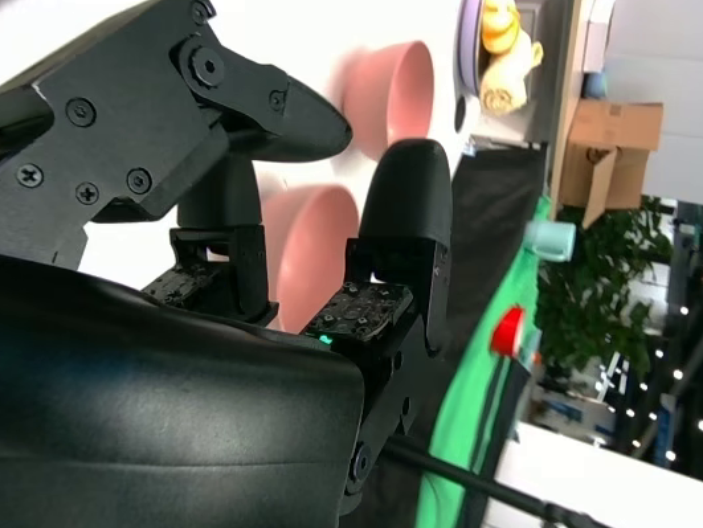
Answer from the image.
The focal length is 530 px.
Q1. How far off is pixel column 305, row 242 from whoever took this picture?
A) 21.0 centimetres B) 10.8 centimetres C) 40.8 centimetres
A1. C) 40.8 centimetres

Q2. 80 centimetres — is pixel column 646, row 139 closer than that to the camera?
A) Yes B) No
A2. B) No

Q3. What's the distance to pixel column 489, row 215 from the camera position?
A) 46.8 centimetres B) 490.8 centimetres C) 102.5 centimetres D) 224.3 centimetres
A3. C) 102.5 centimetres

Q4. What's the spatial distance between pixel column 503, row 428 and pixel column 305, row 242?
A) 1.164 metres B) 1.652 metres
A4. A) 1.164 metres

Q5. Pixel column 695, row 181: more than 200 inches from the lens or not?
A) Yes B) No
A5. B) No

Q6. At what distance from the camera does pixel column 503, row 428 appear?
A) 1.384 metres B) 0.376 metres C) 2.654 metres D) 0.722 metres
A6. A) 1.384 metres

